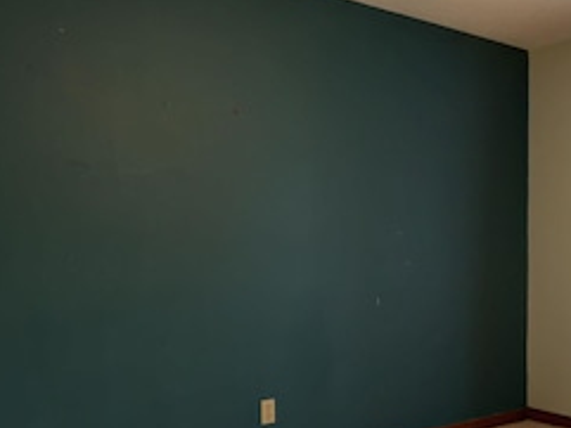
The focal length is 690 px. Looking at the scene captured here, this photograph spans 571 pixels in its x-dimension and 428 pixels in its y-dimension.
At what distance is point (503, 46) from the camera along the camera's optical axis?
4487 mm

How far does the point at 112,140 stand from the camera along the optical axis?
3.30 meters

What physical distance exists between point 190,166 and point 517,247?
7.48 ft

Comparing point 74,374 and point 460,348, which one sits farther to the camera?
point 460,348

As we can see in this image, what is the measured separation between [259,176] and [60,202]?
92 centimetres

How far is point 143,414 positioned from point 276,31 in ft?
6.48

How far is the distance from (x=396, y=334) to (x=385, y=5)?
1886mm

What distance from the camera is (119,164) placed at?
3304 millimetres

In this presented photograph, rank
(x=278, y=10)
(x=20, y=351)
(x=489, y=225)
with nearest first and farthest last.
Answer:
(x=20, y=351), (x=278, y=10), (x=489, y=225)

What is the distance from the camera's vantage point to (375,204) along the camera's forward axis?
3.95 meters

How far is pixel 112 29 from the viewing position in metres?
3.33

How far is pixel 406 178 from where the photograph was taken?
13.3 feet

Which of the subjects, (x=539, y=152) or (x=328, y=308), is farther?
(x=539, y=152)

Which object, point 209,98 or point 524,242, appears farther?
point 524,242

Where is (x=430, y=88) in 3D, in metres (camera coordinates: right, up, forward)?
(0.89, 0.76, 4.18)

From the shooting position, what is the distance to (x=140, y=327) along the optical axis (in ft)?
10.8

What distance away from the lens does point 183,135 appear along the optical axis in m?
3.45

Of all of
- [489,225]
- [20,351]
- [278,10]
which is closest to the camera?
[20,351]

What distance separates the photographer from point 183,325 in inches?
133

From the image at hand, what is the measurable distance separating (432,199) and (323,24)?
1187mm

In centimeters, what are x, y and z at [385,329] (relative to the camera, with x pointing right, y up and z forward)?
(58, -67, 393)

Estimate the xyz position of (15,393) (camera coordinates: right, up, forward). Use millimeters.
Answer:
(-1048, -738, 3052)

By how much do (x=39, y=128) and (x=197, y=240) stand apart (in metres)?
0.80
